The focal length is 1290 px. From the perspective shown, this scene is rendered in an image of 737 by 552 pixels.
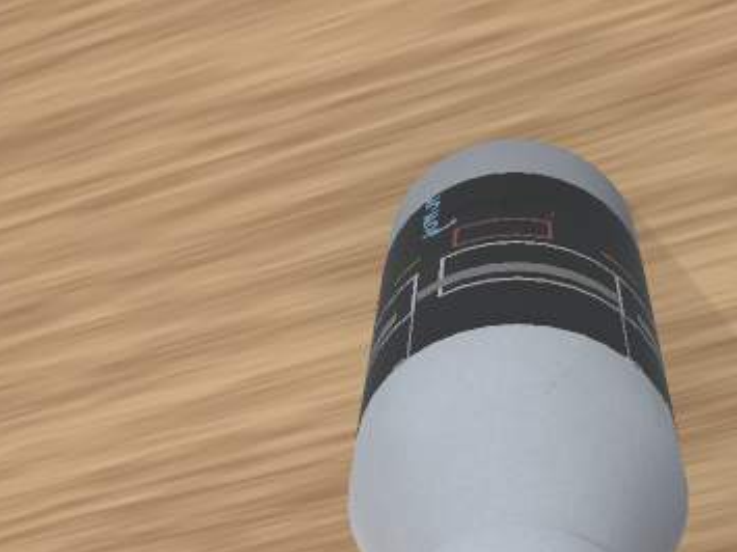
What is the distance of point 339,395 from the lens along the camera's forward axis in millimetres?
267

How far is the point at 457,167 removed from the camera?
9.16 inches

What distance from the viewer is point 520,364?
0.556 feet

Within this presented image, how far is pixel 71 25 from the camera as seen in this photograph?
0.235 meters

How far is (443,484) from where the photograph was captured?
16.3 centimetres

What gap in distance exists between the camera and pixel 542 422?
0.164m
